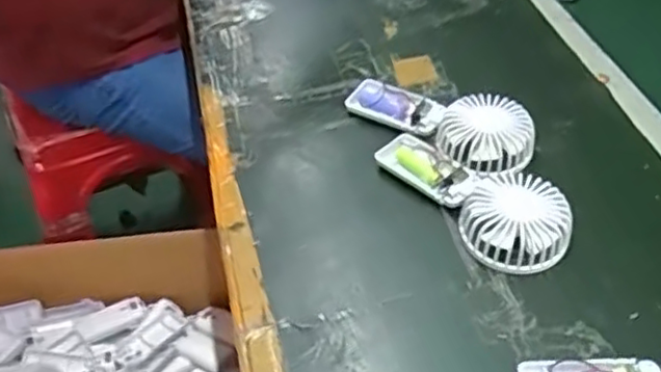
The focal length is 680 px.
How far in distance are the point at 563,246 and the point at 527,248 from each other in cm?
3.3

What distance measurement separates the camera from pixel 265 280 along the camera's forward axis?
0.558 m

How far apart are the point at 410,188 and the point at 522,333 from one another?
6.82 inches

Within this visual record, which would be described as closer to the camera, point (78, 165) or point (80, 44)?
point (80, 44)

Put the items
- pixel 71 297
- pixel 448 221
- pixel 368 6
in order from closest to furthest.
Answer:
pixel 448 221
pixel 368 6
pixel 71 297

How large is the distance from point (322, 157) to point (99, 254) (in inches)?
15.29

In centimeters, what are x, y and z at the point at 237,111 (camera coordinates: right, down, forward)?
(-9.6, -7.7, 71.3)

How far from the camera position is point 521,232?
538 millimetres

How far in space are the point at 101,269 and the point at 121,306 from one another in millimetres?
56

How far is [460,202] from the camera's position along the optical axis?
0.584 metres

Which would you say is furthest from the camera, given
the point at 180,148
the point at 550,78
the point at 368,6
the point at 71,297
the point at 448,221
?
the point at 180,148

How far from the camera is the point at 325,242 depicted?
1.916ft

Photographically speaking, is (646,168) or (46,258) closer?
(646,168)

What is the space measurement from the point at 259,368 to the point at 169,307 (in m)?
0.455

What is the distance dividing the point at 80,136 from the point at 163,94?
5.90 inches

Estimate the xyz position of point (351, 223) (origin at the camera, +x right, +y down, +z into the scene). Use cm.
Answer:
(1.9, 3.3, 59.9)

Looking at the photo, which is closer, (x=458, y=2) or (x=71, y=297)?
(x=458, y=2)

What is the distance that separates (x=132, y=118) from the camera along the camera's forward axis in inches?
39.19

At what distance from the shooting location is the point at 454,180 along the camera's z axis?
1.941 ft

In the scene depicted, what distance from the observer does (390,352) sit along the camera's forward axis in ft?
1.661

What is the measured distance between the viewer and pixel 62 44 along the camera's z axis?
94.9 cm

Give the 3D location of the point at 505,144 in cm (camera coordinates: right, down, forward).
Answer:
(15.7, -3.7, 61.1)

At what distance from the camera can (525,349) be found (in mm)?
493
